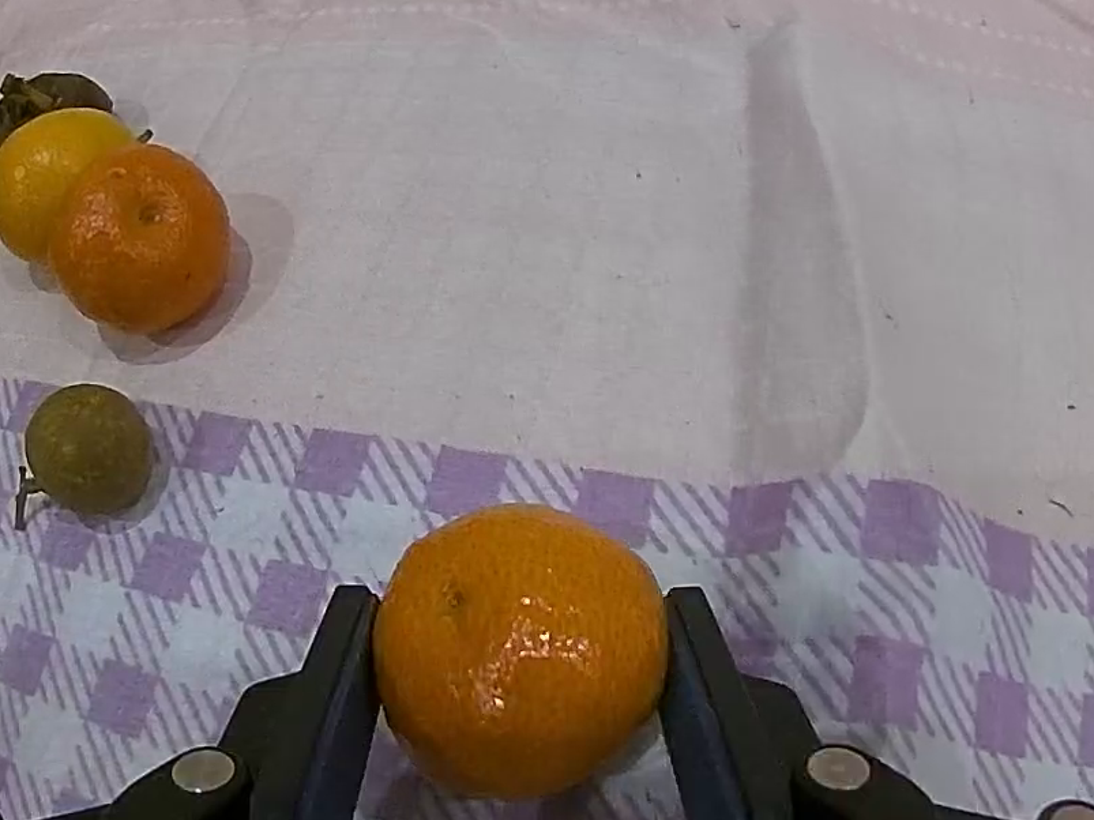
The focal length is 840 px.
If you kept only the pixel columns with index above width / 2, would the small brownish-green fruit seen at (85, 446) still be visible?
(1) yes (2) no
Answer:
(2)
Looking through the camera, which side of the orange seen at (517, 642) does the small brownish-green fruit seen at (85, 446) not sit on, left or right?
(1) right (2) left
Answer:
(1)
